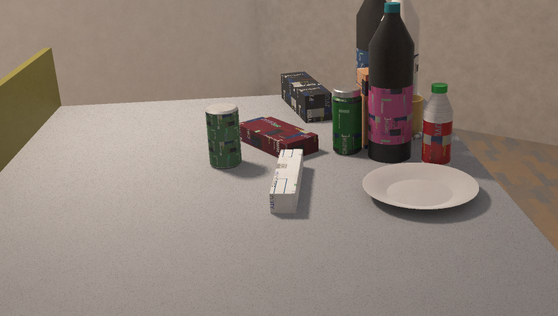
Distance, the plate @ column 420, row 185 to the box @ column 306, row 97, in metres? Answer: around 0.44 metres
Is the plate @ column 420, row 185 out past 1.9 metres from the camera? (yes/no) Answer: no
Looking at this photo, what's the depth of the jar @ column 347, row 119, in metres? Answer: around 1.34 metres
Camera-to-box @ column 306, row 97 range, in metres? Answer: around 1.55 metres
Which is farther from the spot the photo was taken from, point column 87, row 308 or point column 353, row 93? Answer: point column 353, row 93
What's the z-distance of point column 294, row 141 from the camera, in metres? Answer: around 1.35 metres
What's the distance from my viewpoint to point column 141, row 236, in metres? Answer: around 1.08 metres
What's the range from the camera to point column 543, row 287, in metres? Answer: around 0.89 metres
